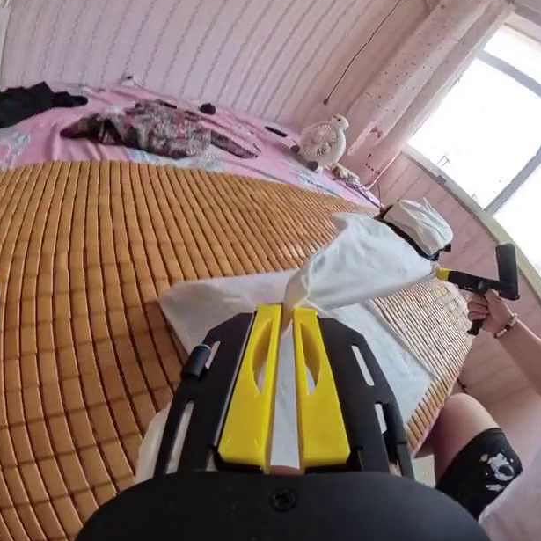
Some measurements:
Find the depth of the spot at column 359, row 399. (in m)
0.068 meters
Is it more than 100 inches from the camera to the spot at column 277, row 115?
No
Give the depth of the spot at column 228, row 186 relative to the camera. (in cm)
62.6 centimeters
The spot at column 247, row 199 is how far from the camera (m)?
0.611 meters
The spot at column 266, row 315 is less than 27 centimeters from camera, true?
Yes
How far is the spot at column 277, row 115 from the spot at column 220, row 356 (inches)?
78.3 inches
